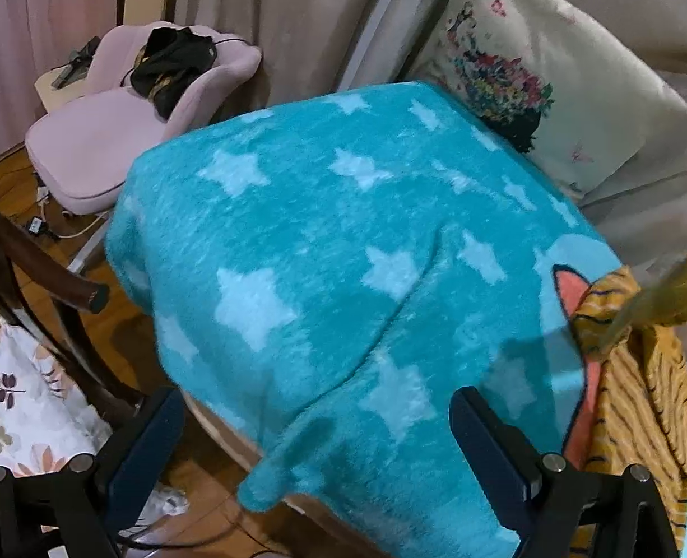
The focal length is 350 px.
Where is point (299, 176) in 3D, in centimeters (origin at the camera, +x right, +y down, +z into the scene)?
(-3.6, -8.7, 27.9)

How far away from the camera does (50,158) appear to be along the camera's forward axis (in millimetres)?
546

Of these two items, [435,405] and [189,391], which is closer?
[435,405]

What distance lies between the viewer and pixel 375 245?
0.879 feet

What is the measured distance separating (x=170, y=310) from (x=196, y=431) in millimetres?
689

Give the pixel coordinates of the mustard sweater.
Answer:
(650, 408)

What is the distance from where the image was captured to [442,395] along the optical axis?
0.724ft

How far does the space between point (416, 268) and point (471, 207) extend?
0.411 ft

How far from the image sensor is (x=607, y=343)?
0.307 m

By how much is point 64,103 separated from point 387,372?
1170 mm

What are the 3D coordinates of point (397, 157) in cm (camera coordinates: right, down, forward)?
(5.6, -12.5, 33.7)

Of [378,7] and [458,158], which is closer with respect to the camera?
[458,158]

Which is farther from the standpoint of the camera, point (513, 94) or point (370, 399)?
point (513, 94)

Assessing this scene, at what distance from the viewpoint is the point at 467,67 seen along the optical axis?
42.4 cm

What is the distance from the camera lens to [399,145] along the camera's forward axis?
1.149 ft

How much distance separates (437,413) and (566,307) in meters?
0.225

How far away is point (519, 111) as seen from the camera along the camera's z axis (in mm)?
409

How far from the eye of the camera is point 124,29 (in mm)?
642
